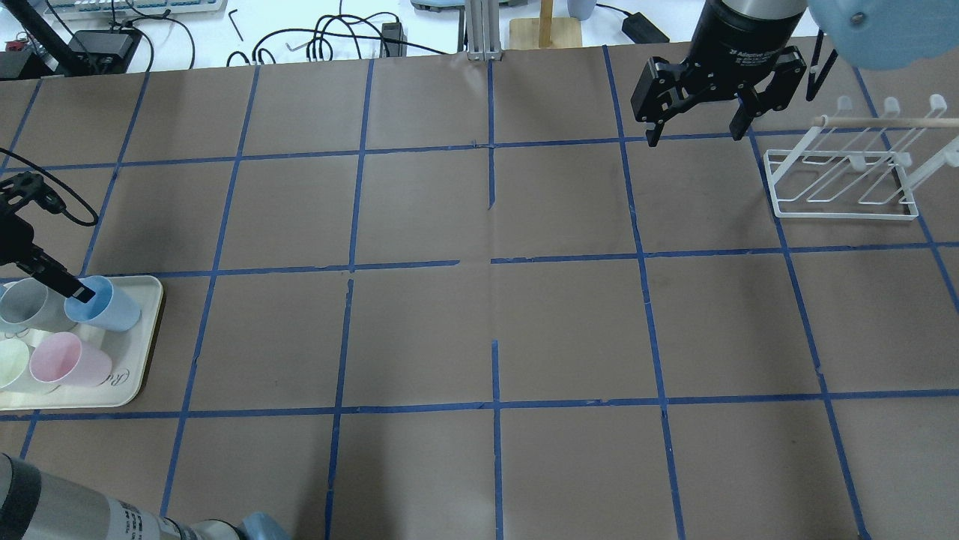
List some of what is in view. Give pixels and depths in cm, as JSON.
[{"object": "wooden mug tree", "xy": [545, 31], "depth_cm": 114.4}, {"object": "blue cup on desk", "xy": [580, 10], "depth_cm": 117.9}, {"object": "black power adapter", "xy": [637, 27], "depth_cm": 116.2}]
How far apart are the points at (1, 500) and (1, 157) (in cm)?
104.9
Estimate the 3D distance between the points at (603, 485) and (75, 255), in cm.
98.1
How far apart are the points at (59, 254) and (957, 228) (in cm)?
155.1
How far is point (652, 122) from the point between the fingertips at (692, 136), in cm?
6.4
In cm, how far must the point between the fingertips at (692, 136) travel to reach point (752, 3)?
18.9
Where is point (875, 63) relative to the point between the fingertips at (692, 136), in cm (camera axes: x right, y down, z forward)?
-1.5, 3.3, -28.6
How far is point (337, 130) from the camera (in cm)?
102.6
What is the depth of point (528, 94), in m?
1.033
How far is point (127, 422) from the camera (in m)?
0.803
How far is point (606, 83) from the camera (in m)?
1.028
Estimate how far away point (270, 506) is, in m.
0.743
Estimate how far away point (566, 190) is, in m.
0.938
